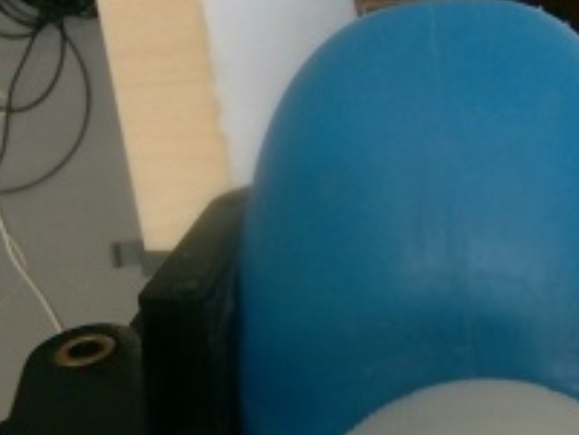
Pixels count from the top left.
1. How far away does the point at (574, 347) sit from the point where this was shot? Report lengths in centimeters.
6.3 cm from the camera.
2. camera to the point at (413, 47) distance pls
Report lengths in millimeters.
Close to 82 mm.
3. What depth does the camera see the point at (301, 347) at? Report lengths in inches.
It's about 2.9 in away.
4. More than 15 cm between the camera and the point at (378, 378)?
nope
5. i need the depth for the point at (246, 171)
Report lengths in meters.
0.437 m.
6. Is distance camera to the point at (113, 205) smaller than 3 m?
yep
